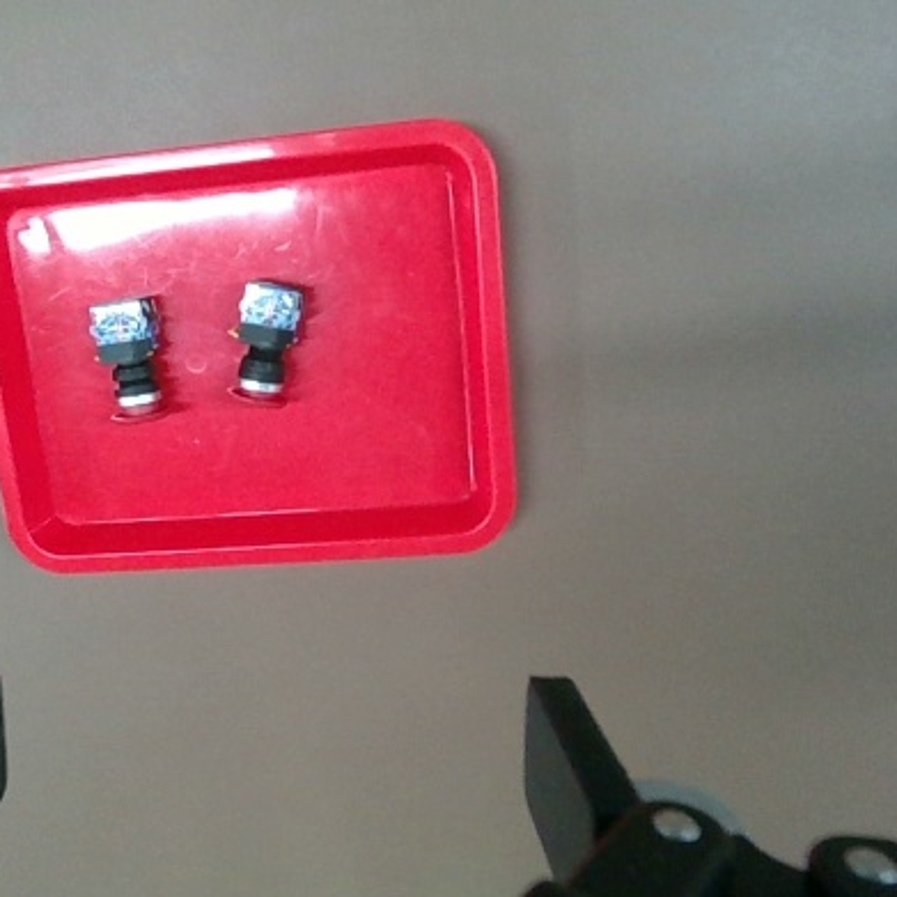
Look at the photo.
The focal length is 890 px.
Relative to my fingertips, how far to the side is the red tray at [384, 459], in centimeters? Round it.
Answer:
right 5 centimeters
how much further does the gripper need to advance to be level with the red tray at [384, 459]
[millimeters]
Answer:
about 419 millimeters
